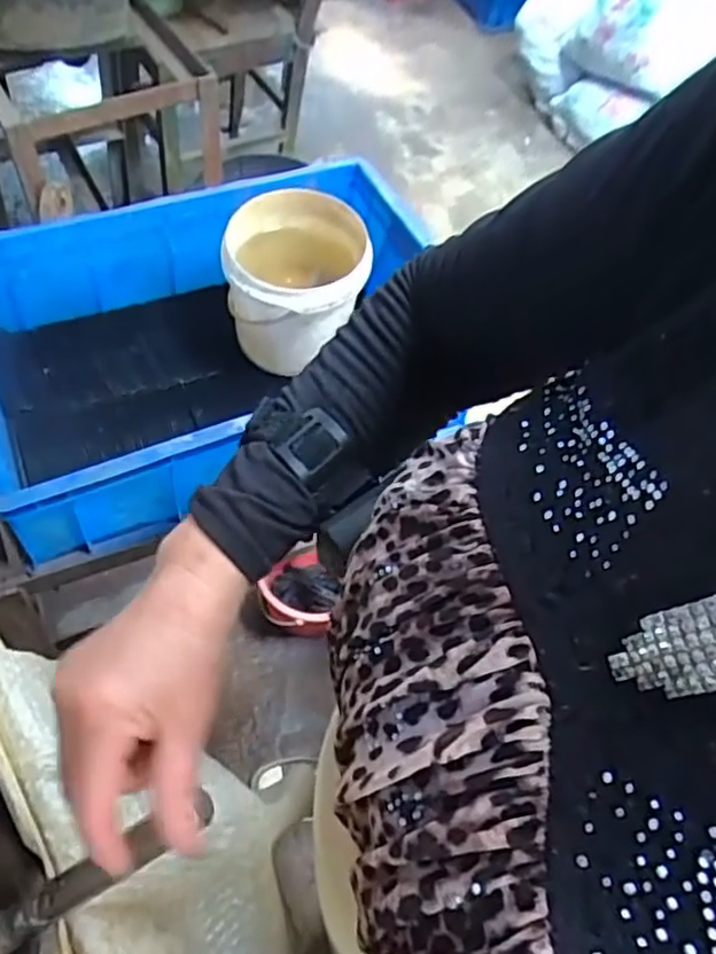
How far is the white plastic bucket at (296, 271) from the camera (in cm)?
80.5
